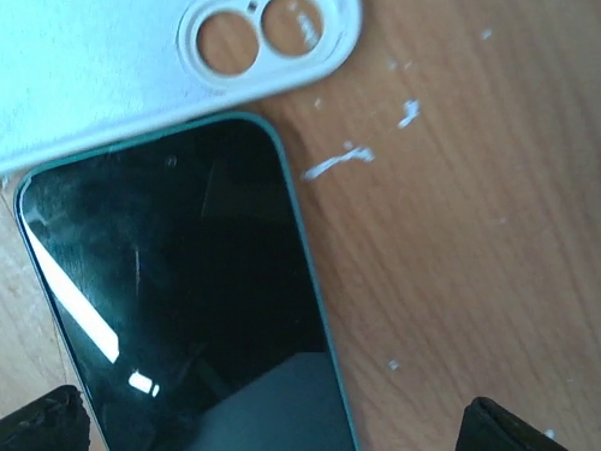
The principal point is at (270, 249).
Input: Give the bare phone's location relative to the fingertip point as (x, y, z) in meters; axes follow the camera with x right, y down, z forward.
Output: (-0.029, -0.035, 0.030)
